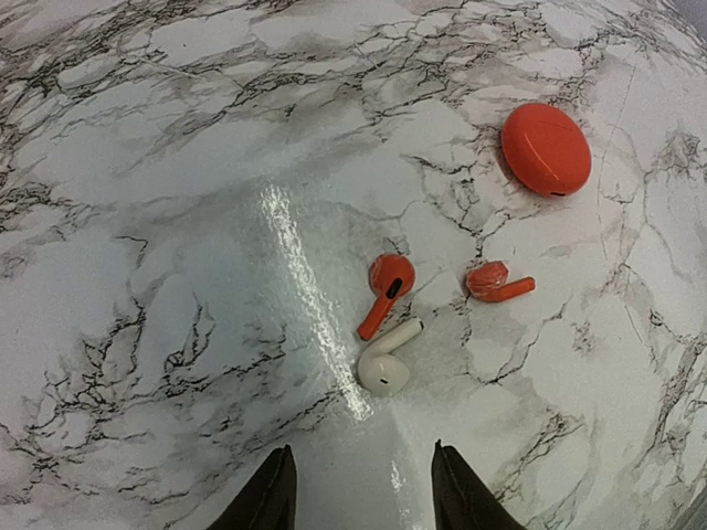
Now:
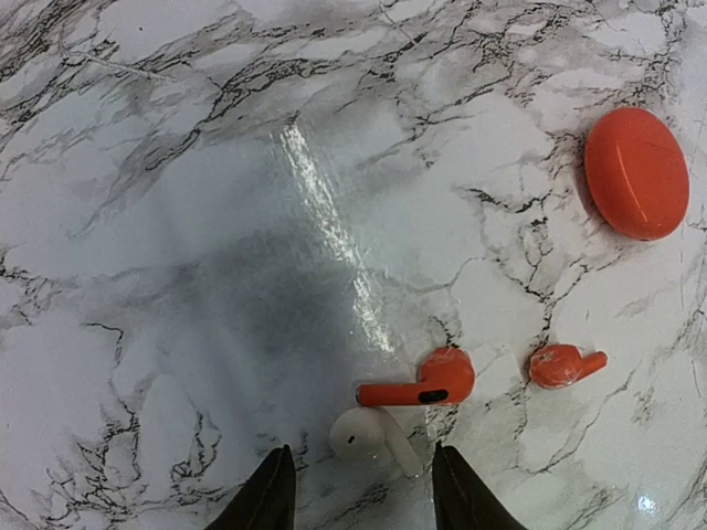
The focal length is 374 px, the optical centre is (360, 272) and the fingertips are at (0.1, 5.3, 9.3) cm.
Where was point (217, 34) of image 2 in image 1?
[240, 54]
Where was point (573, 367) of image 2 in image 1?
[503, 280]
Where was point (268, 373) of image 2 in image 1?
[261, 273]
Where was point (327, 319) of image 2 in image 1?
[308, 235]
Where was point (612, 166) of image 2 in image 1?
[521, 143]
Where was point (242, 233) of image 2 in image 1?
[250, 176]
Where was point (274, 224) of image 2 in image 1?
[273, 171]
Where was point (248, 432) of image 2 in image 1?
[238, 322]
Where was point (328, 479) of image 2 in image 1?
[301, 368]
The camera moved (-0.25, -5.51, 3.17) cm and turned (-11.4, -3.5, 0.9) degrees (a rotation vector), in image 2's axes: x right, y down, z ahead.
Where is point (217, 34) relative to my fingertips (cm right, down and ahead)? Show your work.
Same point in image 1: (240, 54)
Lens distortion: too large to triangulate
Depth ≈ 10.6 cm
Right of the camera ≈ -5.0 cm
Down from the camera ≈ -8.3 cm
Offset = (right, down, depth) − fingertips = (-5.0, -8.3, 10.6) − (0.1, 5.3, 9.3) = (-5.1, -13.6, 1.3) cm
Between the fingers? no
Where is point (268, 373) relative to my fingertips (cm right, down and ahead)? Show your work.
Same point in image 1: (261, 273)
Lens distortion: small
Without the rotation = (261, 273) rotated by (11.4, 3.5, -0.9) degrees = (283, 200)
Disparity in y = 200 − 373 = -173 px
Pixels from centre = 200 − 272 = -72 px
Depth = (focal length × move down − pixels from centre × move ahead) ÷ disparity = (374 × (-5.51) − (-72) × 3.17) ÷ (-173) = (-2060.74 − (-228.24)) ÷ (-173) = -1832.5 ÷ (-173) = 10.6 cm
Right of the camera ≈ -2.7 cm
Down from the camera ≈ 3.0 cm
Offset = (right, down, depth) − fingertips = (-2.7, 3.0, 10.6) − (0.1, 5.3, 9.3) = (-2.8, -2.3, 1.3) cm
Between the fingers? no
